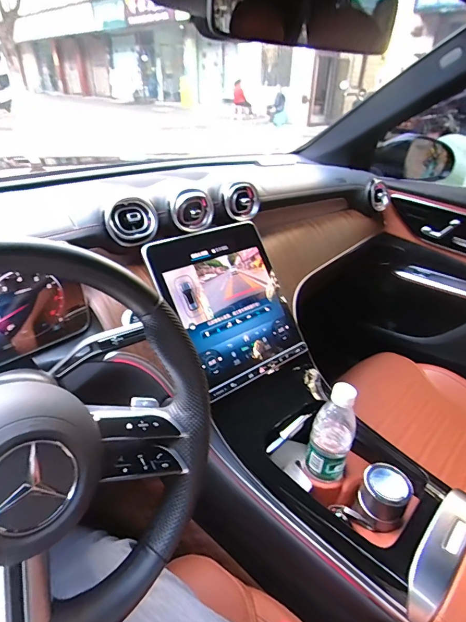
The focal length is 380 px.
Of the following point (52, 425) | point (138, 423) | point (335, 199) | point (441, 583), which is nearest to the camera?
point (52, 425)

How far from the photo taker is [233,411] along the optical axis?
0.60m

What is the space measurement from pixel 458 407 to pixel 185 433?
990mm

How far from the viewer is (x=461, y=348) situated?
3.939ft

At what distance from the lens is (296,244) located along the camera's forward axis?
2.738 ft

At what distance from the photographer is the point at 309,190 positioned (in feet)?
3.38

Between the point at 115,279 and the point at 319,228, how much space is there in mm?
679

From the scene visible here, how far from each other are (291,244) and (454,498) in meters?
0.53

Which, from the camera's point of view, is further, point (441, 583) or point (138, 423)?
point (441, 583)

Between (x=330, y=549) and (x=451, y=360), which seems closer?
(x=330, y=549)

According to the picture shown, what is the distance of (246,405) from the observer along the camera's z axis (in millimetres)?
627

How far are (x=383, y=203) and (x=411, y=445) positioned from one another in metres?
0.73

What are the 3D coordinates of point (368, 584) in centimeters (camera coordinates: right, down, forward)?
(17.1, 34.5, 48.7)

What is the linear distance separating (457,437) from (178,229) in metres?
1.00

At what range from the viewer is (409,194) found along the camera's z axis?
45.22 inches

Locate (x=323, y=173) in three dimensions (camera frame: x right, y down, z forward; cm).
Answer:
(24.4, -37.2, 101.0)

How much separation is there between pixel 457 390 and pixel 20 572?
44.54 inches

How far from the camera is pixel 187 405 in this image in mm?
408

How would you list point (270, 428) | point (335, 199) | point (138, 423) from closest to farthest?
point (138, 423) → point (270, 428) → point (335, 199)

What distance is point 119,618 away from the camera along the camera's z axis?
341 mm

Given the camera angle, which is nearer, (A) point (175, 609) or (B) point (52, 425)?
(B) point (52, 425)

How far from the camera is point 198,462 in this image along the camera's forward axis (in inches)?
16.01

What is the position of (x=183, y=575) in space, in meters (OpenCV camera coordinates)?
(-0.082, 0.434, 0.627)
